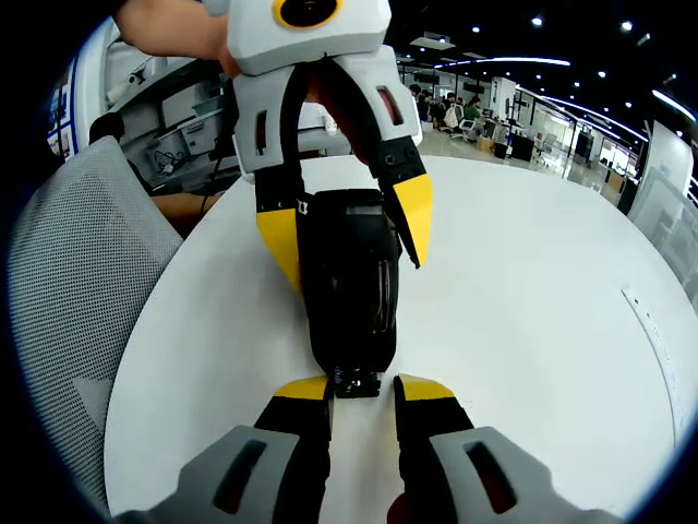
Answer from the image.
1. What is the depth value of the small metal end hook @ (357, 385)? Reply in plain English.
10.9 cm or so.
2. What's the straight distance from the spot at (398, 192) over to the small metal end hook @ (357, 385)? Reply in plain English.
Best guess: 10.2 cm.
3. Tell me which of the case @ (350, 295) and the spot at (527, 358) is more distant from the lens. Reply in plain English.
I think the spot at (527, 358).
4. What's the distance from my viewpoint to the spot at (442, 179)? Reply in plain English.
The spot at (442, 179) sits about 34.9 cm away.
